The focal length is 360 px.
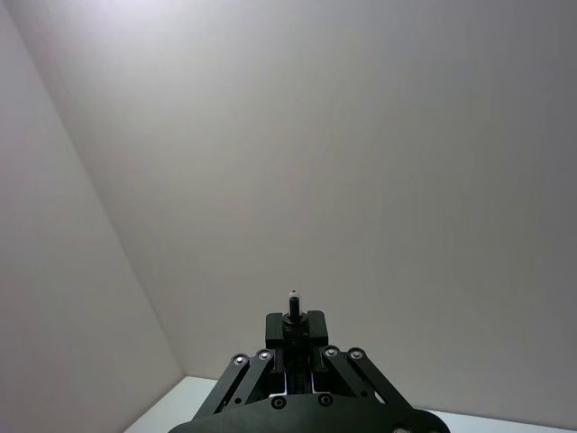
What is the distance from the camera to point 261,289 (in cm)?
68.2

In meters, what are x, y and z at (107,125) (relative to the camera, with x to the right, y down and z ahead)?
(-0.383, -0.195, 0.754)

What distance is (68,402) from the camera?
0.740 metres

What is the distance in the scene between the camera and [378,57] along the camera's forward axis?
41.8 centimetres

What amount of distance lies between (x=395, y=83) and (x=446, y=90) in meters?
0.059

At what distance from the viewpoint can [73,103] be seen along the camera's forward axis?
2.592 feet

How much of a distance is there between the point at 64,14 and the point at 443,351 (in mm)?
900

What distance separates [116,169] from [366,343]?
2.105ft

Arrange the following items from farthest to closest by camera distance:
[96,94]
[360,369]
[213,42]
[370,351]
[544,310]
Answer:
[96,94], [370,351], [213,42], [544,310], [360,369]

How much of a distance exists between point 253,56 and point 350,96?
0.516 feet

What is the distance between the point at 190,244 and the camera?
0.750m

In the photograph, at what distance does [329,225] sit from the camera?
1.790 ft

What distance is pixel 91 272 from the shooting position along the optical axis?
81.1 cm

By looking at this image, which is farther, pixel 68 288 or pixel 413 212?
pixel 68 288

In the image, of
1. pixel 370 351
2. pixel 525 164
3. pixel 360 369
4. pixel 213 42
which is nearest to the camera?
pixel 360 369

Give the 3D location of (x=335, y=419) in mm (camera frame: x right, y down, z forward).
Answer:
(13, 56, 97)

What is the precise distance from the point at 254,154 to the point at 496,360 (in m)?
0.456

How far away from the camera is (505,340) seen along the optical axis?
457 mm

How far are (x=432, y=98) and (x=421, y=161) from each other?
0.073 meters

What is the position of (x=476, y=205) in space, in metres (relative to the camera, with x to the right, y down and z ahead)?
(0.224, -0.014, 0.418)

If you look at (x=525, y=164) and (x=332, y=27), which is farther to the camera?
(x=332, y=27)

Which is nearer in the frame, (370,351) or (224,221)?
(370,351)

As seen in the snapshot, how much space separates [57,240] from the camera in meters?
0.763
